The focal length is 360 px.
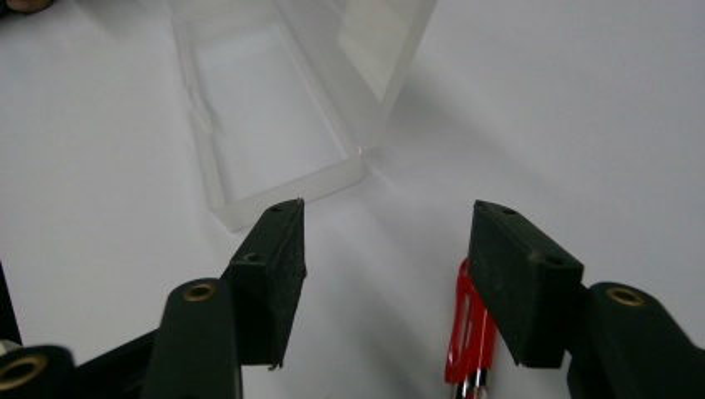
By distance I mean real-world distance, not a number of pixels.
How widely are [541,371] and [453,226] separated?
62 millimetres

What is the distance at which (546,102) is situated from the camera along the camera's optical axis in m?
0.193

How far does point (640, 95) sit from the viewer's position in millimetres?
187

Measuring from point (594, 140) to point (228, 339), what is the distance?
0.189m

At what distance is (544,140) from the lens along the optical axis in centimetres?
17.8

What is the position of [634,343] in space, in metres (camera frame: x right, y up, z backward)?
(0.042, -0.022, -0.054)

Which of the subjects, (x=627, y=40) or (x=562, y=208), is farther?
(x=627, y=40)

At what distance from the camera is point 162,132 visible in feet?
0.708

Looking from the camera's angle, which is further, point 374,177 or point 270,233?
point 374,177

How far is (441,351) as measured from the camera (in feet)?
0.428

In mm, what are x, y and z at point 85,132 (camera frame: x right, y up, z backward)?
(-167, 42, -224)

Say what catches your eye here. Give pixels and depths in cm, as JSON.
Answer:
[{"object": "red pen", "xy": [469, 331], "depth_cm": 12.7}]

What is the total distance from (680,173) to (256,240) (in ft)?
0.612

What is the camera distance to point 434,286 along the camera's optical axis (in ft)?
0.472

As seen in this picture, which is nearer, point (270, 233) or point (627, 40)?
point (270, 233)

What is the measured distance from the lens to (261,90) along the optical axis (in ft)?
0.743

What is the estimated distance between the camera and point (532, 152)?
0.576 ft

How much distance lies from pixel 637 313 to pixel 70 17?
0.427m
